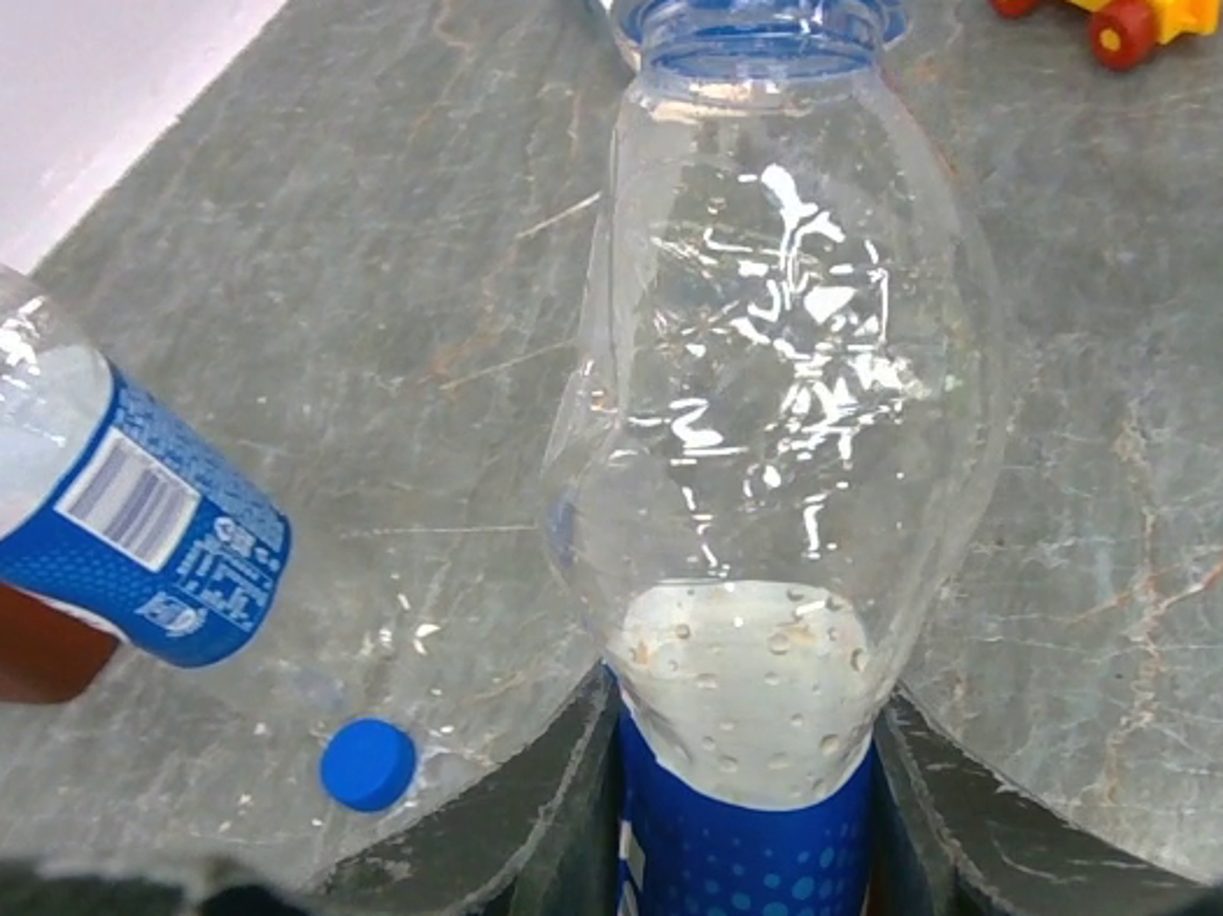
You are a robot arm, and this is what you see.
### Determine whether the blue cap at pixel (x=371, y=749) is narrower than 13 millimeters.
No.

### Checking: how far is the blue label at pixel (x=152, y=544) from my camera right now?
~267 millimeters.

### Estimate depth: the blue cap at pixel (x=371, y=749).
~338 millimeters.

